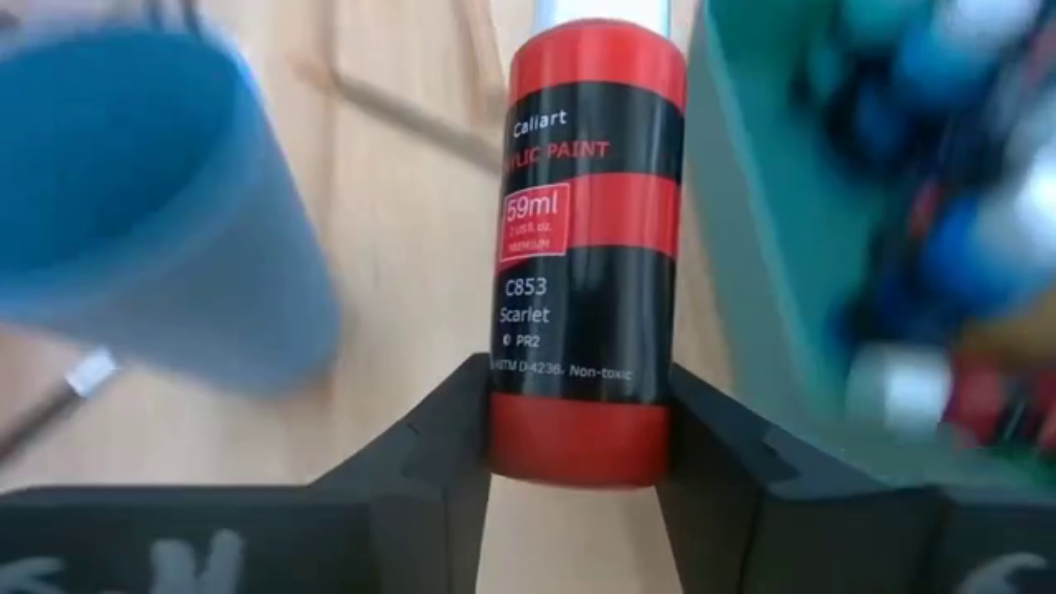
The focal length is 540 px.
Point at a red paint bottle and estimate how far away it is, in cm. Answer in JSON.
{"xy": [581, 248], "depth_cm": 8.5}
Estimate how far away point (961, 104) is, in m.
0.21
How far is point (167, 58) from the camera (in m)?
0.14
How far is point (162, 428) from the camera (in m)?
0.21
